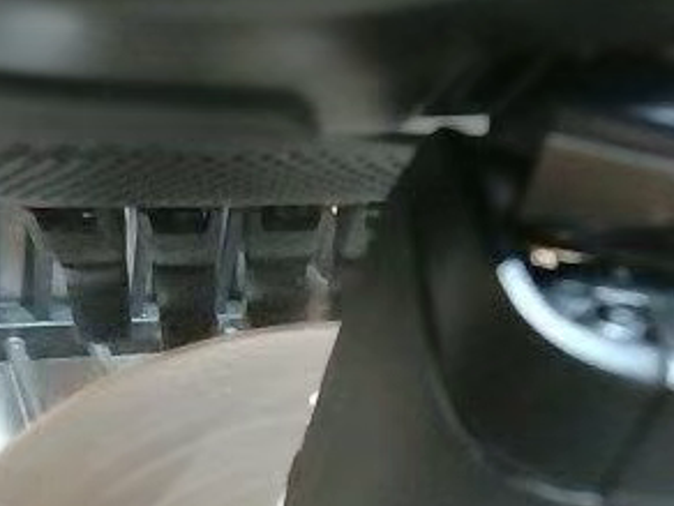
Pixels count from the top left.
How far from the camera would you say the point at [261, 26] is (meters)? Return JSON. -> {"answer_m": 0.056}
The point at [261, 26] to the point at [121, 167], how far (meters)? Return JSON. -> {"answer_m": 0.029}
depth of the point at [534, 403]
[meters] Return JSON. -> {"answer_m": 0.054}
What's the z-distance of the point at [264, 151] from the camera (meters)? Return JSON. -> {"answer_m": 0.072}
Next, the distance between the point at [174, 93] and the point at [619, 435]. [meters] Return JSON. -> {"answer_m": 0.044}
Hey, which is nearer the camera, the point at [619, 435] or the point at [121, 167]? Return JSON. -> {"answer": "point at [619, 435]"}
